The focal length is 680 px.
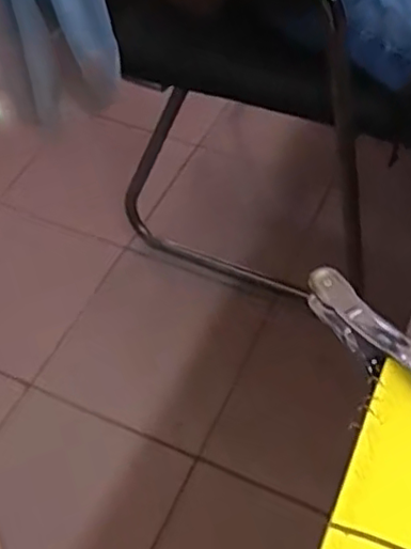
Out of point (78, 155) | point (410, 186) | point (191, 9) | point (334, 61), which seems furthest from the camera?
point (78, 155)

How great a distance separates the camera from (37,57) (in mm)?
1144

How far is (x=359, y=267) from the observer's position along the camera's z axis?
1080mm

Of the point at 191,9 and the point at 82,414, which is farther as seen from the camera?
the point at 82,414

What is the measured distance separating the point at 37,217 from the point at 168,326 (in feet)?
1.317

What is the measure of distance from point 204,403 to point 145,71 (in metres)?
0.543

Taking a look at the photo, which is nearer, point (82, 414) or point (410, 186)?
point (410, 186)

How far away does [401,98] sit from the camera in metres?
0.854

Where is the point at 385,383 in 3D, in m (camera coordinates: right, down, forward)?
(0.097, 0.059, 0.370)

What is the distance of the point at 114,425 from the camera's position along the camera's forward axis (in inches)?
45.64

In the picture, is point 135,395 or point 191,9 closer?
point 191,9

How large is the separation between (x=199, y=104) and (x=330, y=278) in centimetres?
106.2

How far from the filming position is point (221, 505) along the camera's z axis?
3.404 feet

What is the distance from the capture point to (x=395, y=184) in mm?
995

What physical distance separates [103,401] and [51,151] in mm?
498

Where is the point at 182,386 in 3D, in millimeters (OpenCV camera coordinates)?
(-38, 186, 1182)

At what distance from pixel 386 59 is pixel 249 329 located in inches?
22.43

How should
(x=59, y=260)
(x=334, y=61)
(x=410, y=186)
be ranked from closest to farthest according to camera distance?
1. (x=334, y=61)
2. (x=410, y=186)
3. (x=59, y=260)

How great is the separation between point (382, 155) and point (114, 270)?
1.866 ft

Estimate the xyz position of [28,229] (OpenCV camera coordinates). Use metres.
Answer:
(-0.368, -0.097, 1.454)

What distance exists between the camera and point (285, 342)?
1.191 meters

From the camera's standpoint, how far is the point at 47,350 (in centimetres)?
119.7

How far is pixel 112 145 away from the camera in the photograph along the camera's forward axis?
1.225 metres
